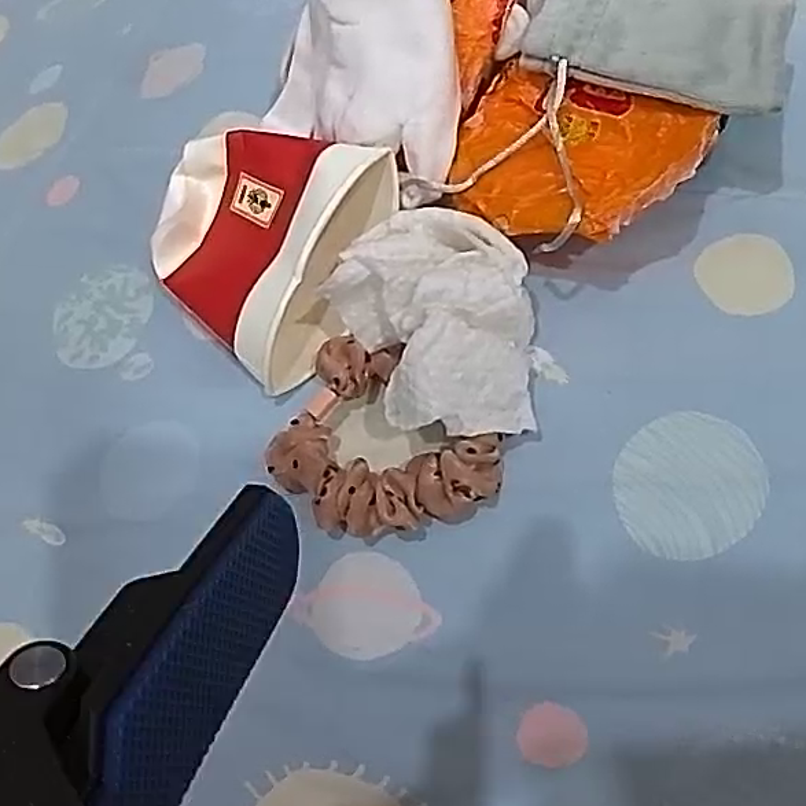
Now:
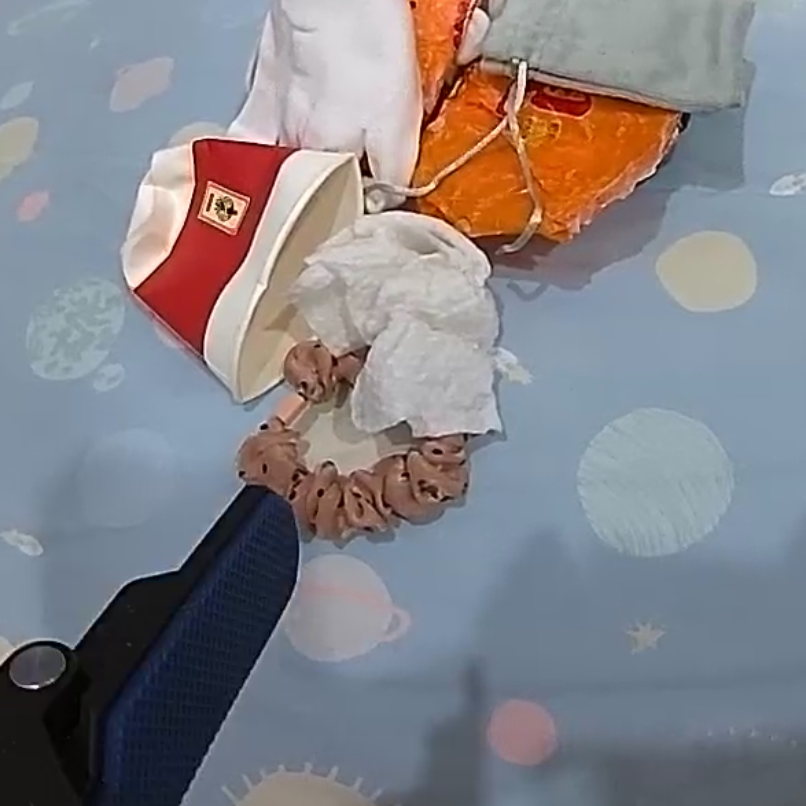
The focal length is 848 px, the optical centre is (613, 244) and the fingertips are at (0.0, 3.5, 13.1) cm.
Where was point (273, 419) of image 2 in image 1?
[304, 414]
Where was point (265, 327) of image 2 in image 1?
[297, 321]
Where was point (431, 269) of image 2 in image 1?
[469, 267]
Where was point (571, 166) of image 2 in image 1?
[611, 166]
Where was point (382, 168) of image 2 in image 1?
[419, 163]
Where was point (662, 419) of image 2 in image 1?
[698, 422]
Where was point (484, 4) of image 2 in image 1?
[522, 0]
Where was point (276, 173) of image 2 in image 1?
[311, 166]
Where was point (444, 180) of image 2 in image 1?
[481, 177]
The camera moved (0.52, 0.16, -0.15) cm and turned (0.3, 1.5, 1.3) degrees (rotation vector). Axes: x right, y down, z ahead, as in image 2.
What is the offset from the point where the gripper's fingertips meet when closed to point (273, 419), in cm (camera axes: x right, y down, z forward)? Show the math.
Match in image 1: (304, 414)
Lens distortion: too large to triangulate
Estimated depth ≈ 25.5 cm
Right of the camera ≈ -11.0 cm
Down from the camera ≈ 5.7 cm
From the fingertips = (right, down, depth) − fingertips = (-11.0, 5.7, 25.5) − (0.0, 3.5, 13.1) = (-11.0, 2.2, 12.4) cm
Would the fingertips close on that exact spot? no
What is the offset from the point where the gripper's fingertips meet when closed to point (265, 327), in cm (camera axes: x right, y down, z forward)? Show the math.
Match in image 1: (297, 321)
Lens distortion: too large to triangulate
Estimated depth ≈ 25.9 cm
Right of the camera ≈ -11.3 cm
Down from the camera ≈ 2.7 cm
From the fingertips = (right, down, depth) − fingertips = (-11.3, 2.7, 25.9) − (0.0, 3.5, 13.1) = (-11.3, -0.8, 12.8) cm
Would the fingertips close on that exact spot? no
